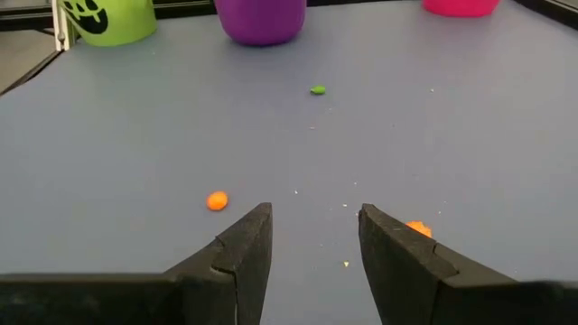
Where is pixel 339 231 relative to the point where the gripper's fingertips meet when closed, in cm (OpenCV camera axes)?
(2.1, 2.5, 7.8)

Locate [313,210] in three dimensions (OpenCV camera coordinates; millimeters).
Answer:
(16, 32, 200)

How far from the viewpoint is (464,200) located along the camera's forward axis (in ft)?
0.656

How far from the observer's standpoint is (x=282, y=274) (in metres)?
0.168

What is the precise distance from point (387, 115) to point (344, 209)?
123mm

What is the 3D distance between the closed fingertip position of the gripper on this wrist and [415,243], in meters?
0.041

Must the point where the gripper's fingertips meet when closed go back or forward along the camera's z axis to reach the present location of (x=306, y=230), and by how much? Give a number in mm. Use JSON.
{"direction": "forward", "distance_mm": 79}

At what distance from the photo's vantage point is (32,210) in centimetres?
21.1

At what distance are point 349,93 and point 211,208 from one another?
18.7 centimetres

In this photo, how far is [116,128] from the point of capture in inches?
11.04

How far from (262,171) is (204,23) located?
373 mm

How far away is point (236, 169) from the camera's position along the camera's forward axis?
232 mm

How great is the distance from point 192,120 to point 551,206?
292mm

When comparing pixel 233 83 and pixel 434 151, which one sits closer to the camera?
pixel 434 151

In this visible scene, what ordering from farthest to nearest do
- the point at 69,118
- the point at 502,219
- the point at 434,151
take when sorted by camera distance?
the point at 69,118 → the point at 434,151 → the point at 502,219

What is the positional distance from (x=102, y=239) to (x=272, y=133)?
151 mm

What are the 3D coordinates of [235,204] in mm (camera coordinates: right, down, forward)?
(-39, 29, 207)

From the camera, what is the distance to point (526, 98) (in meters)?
0.285

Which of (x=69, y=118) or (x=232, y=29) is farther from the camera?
(x=232, y=29)

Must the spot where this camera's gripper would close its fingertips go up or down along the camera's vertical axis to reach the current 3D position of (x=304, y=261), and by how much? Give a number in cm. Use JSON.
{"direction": "down", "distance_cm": 3.9}

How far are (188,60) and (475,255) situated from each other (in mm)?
376

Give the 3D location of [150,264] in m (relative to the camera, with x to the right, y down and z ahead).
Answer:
(-0.085, 0.061, 0.176)

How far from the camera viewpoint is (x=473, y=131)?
0.830ft

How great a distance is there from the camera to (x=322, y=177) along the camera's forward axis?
0.222 metres

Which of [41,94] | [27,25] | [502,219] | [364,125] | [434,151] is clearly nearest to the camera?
[502,219]

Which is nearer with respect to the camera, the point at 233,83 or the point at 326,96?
the point at 326,96

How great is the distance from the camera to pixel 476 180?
0.213 m
